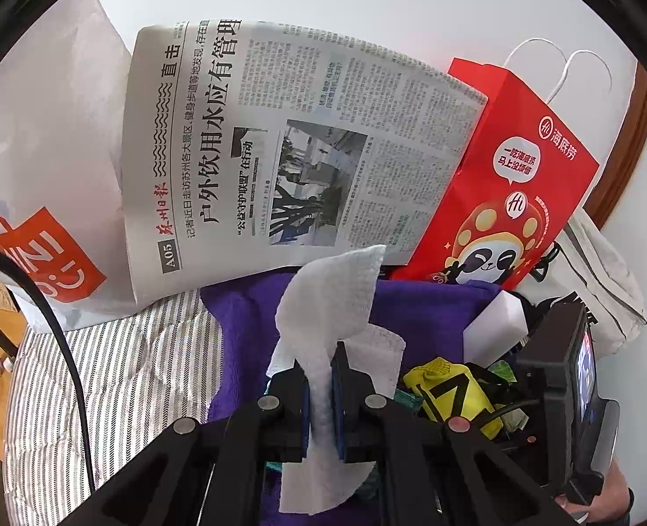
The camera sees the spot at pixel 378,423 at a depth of 6.8 cm.
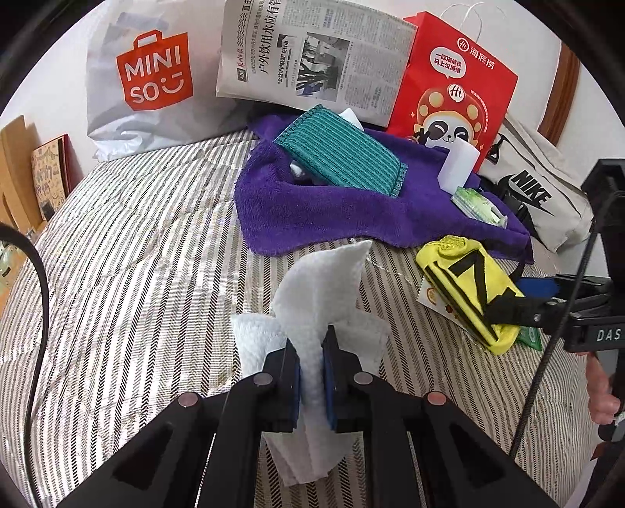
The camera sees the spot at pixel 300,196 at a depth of 15.5 cm.
